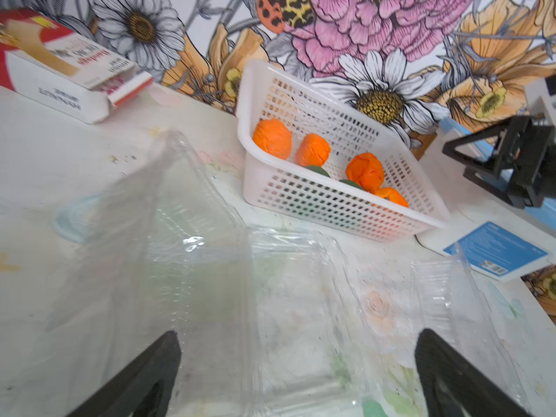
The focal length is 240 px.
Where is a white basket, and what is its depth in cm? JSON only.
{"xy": [283, 187], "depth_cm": 29.8}
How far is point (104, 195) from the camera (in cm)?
24.8
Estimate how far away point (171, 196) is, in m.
0.284
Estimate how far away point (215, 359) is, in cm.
20.6
